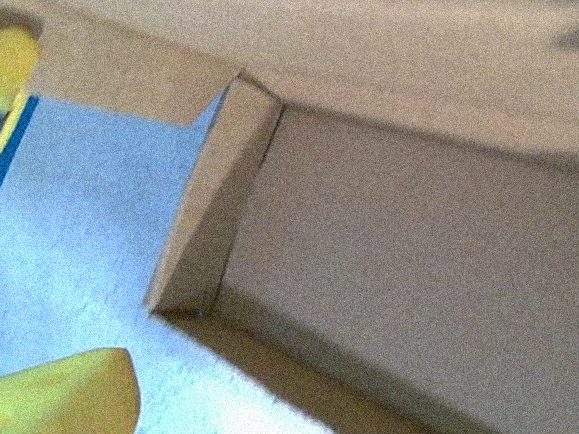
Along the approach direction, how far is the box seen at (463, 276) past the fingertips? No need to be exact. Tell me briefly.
Roughly 184 mm ahead of the tips.

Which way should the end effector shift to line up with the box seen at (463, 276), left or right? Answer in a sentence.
It's right for the box seen at (463, 276).

